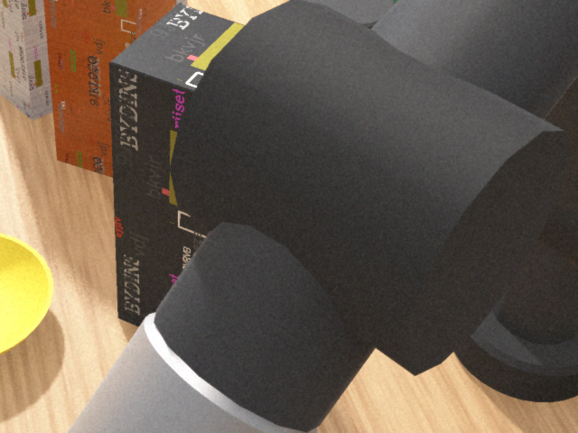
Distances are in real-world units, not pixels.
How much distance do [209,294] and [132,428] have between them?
44mm

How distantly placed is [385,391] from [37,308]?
23.0cm

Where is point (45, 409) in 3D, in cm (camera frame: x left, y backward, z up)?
(14.7, -58.4, -11.7)

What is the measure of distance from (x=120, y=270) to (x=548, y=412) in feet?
0.94

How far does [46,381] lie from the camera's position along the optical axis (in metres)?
0.60

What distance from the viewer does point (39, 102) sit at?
78.5 cm

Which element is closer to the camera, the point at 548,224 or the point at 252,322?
the point at 252,322

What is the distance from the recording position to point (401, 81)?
0.26 metres

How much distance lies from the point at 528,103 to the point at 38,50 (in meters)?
0.55

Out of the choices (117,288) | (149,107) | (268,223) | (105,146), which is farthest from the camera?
(105,146)

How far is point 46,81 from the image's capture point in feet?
2.55

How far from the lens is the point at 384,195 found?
9.63 inches

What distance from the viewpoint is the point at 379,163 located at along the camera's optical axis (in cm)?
24.6

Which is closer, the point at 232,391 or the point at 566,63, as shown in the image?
the point at 232,391

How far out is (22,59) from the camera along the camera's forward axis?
0.76 m

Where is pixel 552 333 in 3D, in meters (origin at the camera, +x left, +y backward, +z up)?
(-0.166, -0.607, -0.074)

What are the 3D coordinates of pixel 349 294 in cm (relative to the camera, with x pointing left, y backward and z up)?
(-1.6, -25.5, -2.1)

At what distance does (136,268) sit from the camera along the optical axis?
60.1cm

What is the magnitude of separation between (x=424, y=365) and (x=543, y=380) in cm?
35.1

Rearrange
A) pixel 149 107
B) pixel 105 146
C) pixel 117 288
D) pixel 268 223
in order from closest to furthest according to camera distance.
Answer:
pixel 268 223
pixel 149 107
pixel 117 288
pixel 105 146

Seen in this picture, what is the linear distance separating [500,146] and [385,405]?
1.285 ft

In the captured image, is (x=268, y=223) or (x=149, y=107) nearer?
(x=268, y=223)

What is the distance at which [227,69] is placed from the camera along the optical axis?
271 millimetres
